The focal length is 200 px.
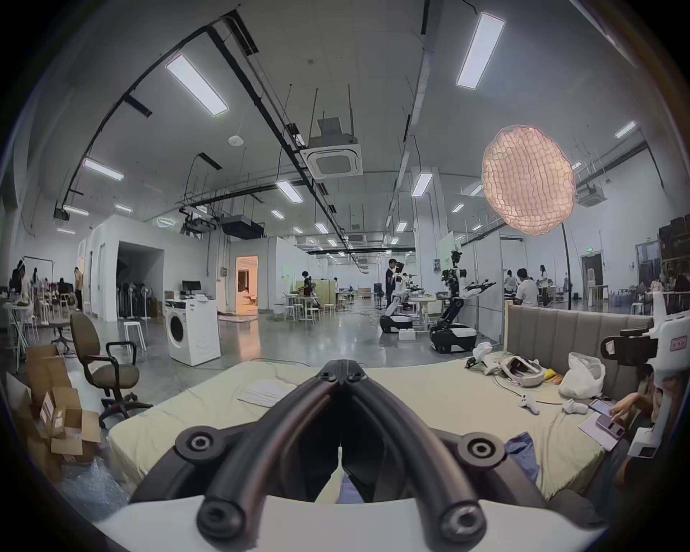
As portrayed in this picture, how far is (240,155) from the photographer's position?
5250 millimetres

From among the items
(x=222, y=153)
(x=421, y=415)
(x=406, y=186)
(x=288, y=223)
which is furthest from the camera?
(x=288, y=223)

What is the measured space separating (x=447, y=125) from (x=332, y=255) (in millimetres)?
6299

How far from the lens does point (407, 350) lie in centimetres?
301.4

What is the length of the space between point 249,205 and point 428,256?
733.6cm

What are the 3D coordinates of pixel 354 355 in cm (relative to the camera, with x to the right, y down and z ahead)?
(13.3, 120.4, 298.4)

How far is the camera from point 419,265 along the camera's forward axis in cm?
637.7

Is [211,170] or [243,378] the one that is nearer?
[243,378]

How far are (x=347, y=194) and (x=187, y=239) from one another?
22.433ft

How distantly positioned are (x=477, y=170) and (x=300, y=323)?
8.13m

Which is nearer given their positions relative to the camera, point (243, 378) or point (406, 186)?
point (243, 378)

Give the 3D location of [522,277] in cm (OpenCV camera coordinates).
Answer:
(332.5, 1.2, 288.7)

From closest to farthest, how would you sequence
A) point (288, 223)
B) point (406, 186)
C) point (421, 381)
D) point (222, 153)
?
point (421, 381) < point (222, 153) < point (406, 186) < point (288, 223)

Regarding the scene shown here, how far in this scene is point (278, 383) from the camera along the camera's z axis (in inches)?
36.35

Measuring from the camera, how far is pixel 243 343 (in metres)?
3.46

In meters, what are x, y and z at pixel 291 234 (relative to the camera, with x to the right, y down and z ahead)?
(-2.302, -1.821, 8.342)

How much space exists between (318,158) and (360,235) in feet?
18.75

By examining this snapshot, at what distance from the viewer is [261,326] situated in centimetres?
522.8

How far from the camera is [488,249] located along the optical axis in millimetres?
2867

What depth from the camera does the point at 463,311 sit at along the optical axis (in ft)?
13.25

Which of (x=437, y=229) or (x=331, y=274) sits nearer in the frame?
(x=437, y=229)

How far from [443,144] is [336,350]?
6345mm

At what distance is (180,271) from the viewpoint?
5.90m
